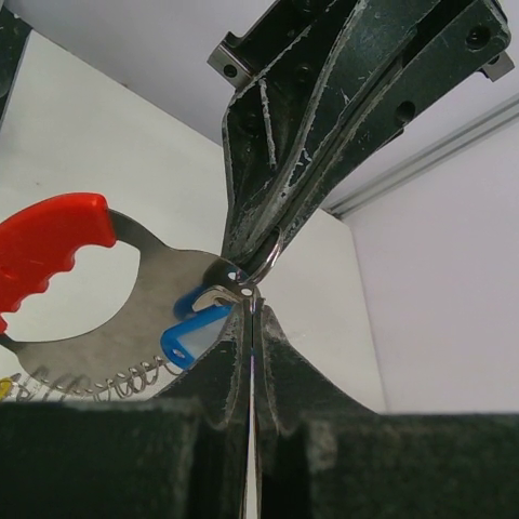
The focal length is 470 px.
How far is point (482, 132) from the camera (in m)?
0.865
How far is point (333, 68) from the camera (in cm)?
15.5
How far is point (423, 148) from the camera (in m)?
0.924
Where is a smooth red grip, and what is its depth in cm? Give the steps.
Location: (28, 248)
Endpoints: (3, 222), (48, 279)
Apparent span = √((48 − 3)² + (279 − 222)²) = 73 px
True span ≈ 2.5 cm
Depth = focal length × true span ÷ apparent span = 470 × 2.5 ÷ 73 = 16.1 cm
